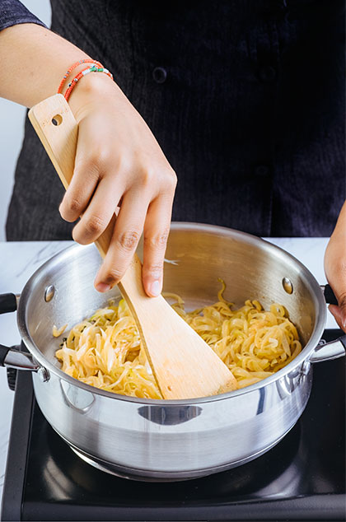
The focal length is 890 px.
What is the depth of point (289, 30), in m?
0.985
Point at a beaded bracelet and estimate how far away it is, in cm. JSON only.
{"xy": [84, 73], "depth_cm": 77.6}
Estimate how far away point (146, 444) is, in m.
0.680
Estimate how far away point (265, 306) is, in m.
0.892
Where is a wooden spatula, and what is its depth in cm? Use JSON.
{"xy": [150, 314], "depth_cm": 77.5}
